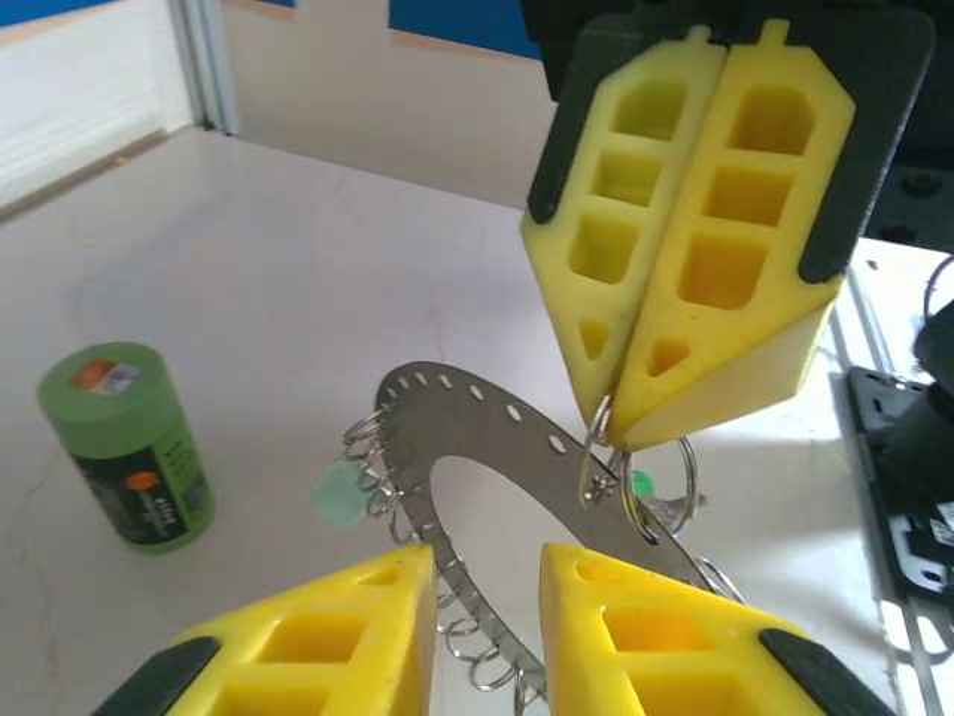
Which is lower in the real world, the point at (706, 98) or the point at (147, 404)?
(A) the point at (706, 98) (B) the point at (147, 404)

(B)

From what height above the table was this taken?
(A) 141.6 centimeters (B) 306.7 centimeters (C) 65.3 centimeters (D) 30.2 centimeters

(D)

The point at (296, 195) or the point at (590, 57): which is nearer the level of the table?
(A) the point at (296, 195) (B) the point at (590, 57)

(A)

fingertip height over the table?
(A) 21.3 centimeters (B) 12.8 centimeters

(A)

